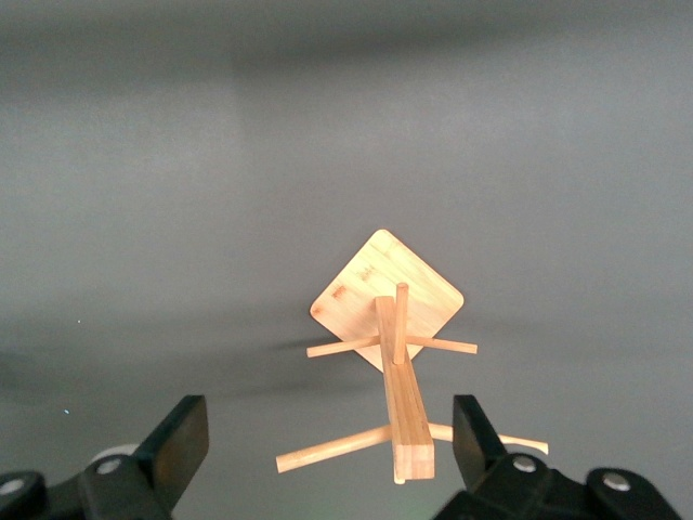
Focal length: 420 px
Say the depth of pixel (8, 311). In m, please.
Approximately 0.612m.
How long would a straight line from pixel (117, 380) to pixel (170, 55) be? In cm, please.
They're about 47.2cm apart.
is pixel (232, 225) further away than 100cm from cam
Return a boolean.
False
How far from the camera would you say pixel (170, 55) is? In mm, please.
Close to 536mm.
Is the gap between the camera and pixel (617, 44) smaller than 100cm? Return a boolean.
True
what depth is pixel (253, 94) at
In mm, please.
I'd estimate 544mm.
